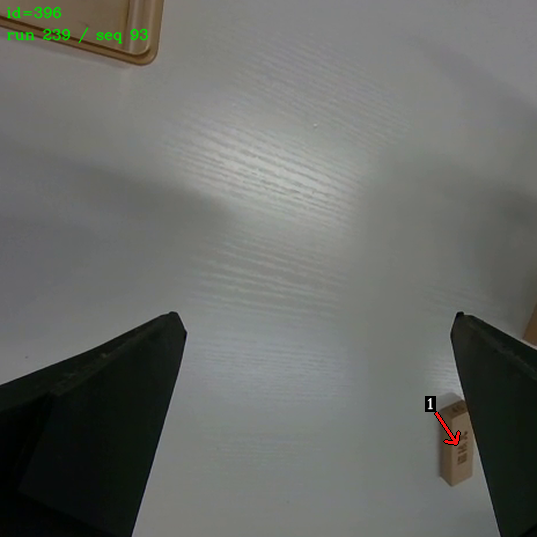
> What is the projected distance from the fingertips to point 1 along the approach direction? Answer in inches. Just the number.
1.9
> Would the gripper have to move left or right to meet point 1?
right
